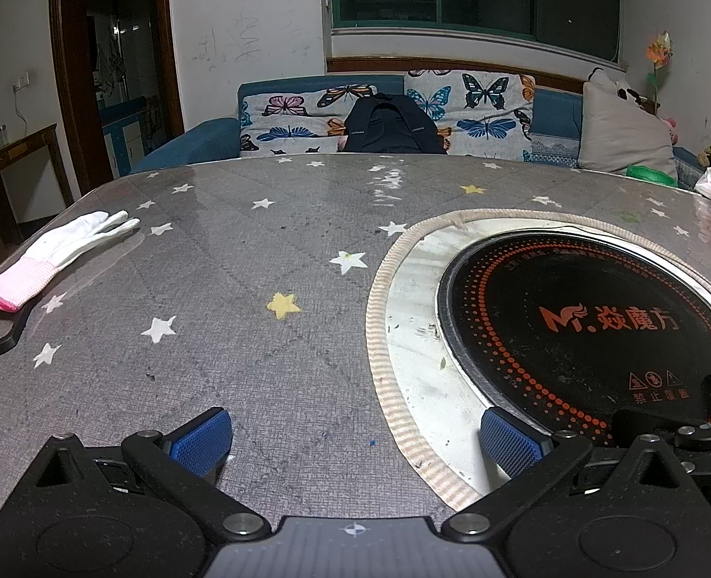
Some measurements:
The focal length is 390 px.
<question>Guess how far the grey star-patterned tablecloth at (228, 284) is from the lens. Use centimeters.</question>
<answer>That's 23.8 cm.</answer>
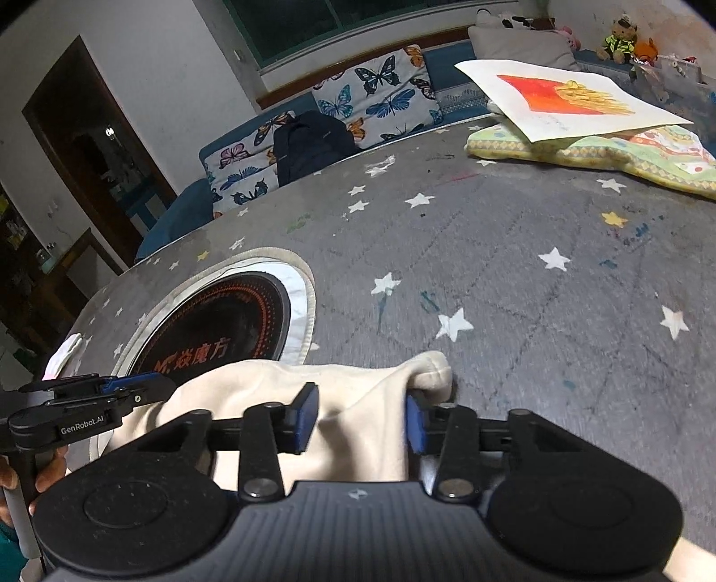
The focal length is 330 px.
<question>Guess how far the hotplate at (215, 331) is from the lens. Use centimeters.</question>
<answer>That's 30.0 cm.</answer>
